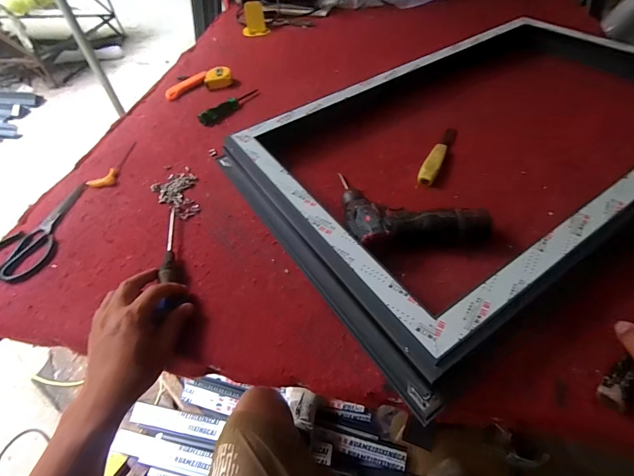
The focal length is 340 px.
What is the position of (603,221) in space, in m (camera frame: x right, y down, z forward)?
(0.383, -0.022, 0.453)

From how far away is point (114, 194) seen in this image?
2.102 feet

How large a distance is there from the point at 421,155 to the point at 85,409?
642mm

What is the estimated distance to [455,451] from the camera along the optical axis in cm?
101.5

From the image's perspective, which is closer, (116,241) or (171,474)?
(116,241)

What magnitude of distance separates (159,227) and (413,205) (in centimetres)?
44.4

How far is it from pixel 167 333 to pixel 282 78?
745 millimetres

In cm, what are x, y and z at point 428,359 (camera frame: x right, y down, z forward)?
(11.8, 12.8, 35.5)

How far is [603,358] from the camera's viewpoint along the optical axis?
1.300ft

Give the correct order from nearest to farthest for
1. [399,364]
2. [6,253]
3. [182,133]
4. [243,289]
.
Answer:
[399,364] → [243,289] → [6,253] → [182,133]

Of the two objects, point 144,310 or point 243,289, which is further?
point 243,289

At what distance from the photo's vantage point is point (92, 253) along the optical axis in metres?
0.547

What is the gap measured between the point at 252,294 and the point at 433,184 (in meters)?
0.371

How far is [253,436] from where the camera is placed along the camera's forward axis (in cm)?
52.5

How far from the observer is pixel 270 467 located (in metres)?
0.504

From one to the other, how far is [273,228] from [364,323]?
0.223 m

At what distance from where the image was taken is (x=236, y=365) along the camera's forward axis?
42.3 cm

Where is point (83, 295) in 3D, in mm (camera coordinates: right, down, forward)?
(-348, 85, 496)

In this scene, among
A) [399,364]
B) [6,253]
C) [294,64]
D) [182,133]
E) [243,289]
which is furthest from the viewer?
[294,64]

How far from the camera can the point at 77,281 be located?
51.8cm

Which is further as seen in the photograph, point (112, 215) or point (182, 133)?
point (182, 133)

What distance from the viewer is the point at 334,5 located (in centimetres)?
120.9

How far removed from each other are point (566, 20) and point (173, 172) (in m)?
1.247
